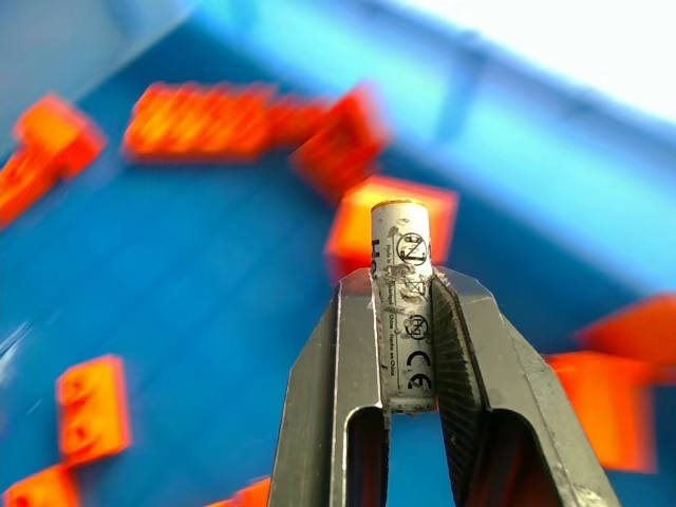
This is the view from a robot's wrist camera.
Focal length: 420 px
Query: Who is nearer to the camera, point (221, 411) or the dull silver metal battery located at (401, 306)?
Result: The dull silver metal battery located at (401, 306)
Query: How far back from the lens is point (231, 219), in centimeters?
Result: 17.0 cm
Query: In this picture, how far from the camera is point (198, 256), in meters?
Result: 0.165 m
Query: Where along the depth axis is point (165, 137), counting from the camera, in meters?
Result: 0.178 m
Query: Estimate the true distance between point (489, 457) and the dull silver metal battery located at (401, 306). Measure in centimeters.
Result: 3.5 cm
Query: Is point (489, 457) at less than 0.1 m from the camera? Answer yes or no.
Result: Yes
